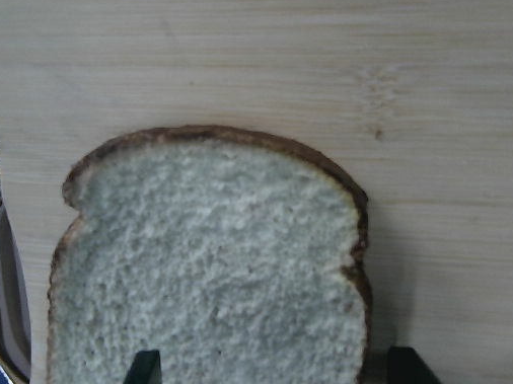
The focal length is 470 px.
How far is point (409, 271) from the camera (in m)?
0.143
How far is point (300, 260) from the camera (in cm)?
13.0
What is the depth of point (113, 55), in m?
0.140
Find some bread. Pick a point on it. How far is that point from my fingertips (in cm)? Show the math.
Where the fingertips would meet: at (273, 368), depth: about 16.0 cm
Bread: at (212, 248), depth: about 13.6 cm
Ahead = object depth - fingertip depth = 13.6 - 16.0 = -2.4 cm
Right of the fingertips: about -1.9 cm
Down from the fingertips: about -4.3 cm
Total distance = sqrt(ahead^2 + right^2 + down^2) = sqrt((-2.4)^2 + (-1.9)^2 + (-4.3)^2) = 5.3 cm
